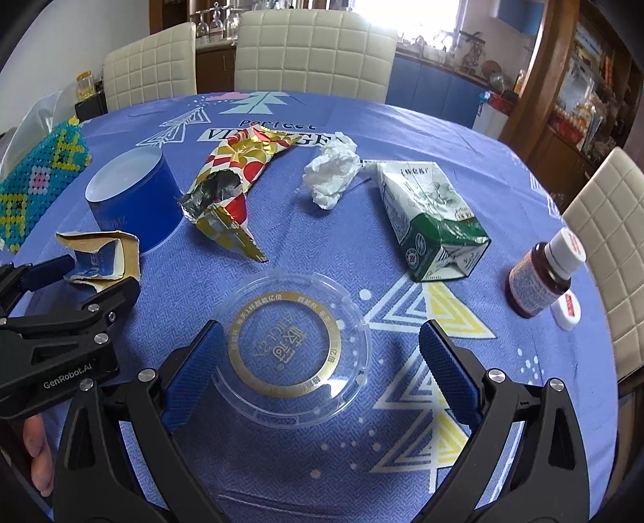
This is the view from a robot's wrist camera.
### Depth to the spot at pixel [224, 324], please. Use inches. Answer in a sentence.
From the viewpoint of this photo, the spot at pixel [224, 324] is 5.1 inches away.

### What's the depth to the spot at pixel [417, 372], in inches? Answer in a sentence.
The camera depth at the spot at pixel [417, 372] is 4.8 inches.

### Work out how far the spot at pixel [440, 60] is from the camera's viewpoint. Use inches. Answer in a sentence.
From the lens, the spot at pixel [440, 60] is about 82.6 inches away.

### What's the camera's distance to the spot at pixel [429, 423], in inches? Answer in a sentence.
From where the picture was taken, the spot at pixel [429, 423] is about 4.1 inches away.

### Now find how far the spot at pixel [417, 372] is from the spot at pixel [440, 60]. Use inches. Answer in a sentence.
A string stretched from the spot at pixel [440, 60] to the spot at pixel [417, 372] would measure 139.5 inches.

